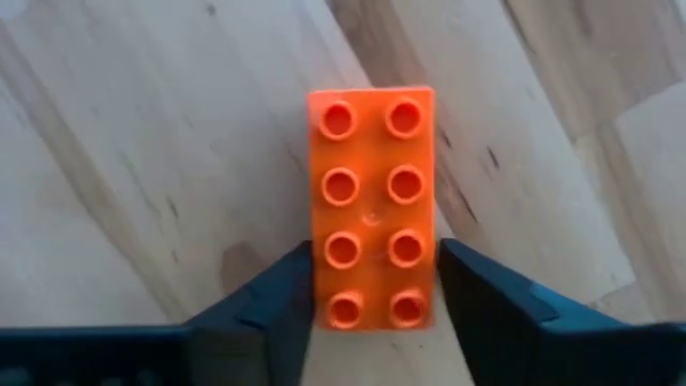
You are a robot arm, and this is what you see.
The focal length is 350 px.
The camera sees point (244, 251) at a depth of 113 mm.
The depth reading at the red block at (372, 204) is 88 mm.
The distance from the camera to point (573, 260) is 110 mm.
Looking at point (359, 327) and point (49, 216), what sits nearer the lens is point (359, 327).
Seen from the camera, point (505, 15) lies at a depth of 102 mm.
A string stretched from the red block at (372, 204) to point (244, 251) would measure 50 mm.
